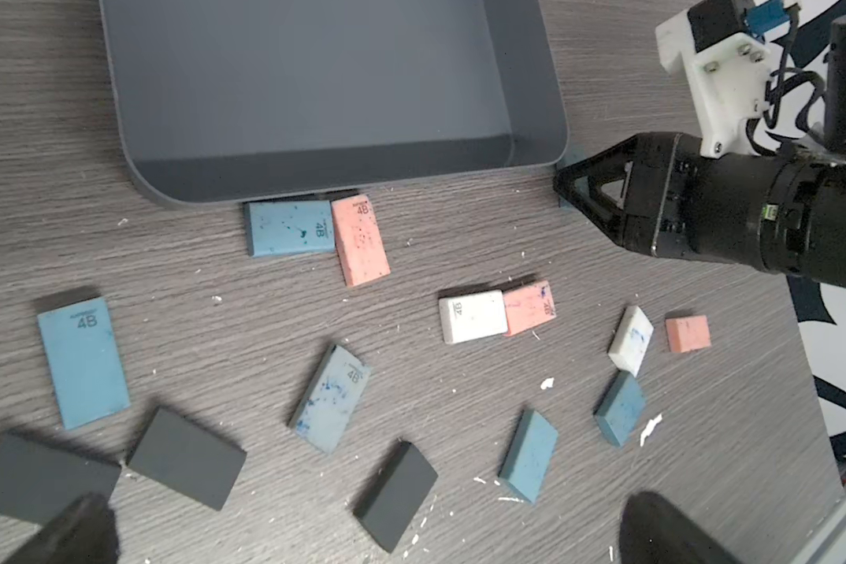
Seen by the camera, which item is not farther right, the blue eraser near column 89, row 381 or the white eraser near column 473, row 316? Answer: the blue eraser
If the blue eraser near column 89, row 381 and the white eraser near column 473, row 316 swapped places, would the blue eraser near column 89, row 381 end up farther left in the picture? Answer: no
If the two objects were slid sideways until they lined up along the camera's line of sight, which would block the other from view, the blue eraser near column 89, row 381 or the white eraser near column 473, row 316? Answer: the blue eraser
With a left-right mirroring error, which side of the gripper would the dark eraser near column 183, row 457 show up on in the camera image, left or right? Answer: right
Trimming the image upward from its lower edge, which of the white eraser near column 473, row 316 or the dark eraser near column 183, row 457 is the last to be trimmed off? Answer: the white eraser
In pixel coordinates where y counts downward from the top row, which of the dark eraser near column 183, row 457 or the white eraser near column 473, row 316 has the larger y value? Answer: the dark eraser
